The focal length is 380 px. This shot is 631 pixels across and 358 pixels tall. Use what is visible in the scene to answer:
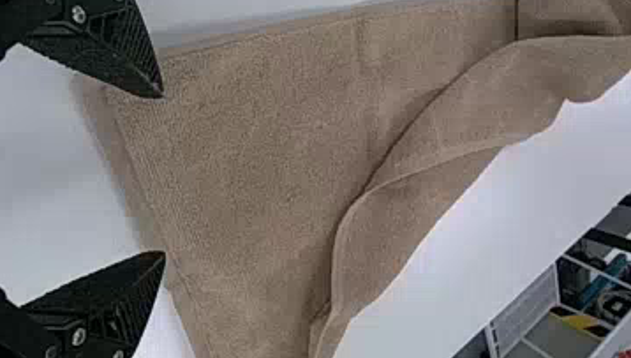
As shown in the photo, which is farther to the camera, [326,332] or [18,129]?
[326,332]

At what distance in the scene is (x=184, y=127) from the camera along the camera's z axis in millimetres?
250

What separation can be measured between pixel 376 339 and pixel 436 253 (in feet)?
0.359

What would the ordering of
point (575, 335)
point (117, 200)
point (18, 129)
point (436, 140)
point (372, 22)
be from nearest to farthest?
point (18, 129)
point (117, 200)
point (372, 22)
point (436, 140)
point (575, 335)

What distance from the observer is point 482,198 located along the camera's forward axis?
1.402 ft

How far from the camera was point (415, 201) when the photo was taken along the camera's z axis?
359 millimetres

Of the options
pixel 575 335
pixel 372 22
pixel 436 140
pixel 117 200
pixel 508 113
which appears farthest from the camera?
pixel 575 335

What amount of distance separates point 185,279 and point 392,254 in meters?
0.178

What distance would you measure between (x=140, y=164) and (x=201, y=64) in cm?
7.6

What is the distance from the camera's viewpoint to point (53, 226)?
0.747 feet

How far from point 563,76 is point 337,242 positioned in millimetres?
278

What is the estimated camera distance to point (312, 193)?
0.309 metres

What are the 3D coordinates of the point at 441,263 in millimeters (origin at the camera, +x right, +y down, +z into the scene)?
(136, 92, 419)

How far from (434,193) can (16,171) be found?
324 millimetres

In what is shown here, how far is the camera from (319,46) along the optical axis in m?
0.286

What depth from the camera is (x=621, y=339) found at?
1658mm

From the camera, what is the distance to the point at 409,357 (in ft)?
1.402

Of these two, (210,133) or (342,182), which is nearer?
(210,133)

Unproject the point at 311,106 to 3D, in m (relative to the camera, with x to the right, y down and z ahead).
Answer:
(-0.004, -0.055, 0.291)

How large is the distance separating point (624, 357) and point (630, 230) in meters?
1.236

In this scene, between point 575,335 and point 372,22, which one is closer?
point 372,22

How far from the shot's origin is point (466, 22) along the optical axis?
13.86 inches

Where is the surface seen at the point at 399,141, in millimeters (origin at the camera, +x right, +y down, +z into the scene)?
(73, -32, 335)
